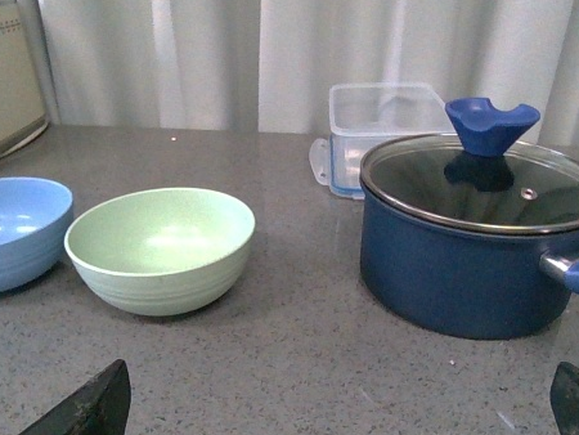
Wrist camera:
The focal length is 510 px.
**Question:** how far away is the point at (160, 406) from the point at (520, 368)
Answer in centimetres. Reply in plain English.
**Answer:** Somewhere around 21.9 centimeters.

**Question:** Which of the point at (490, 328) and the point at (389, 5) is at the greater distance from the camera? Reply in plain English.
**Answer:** Probably the point at (389, 5).

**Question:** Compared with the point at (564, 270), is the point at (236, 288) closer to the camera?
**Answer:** No

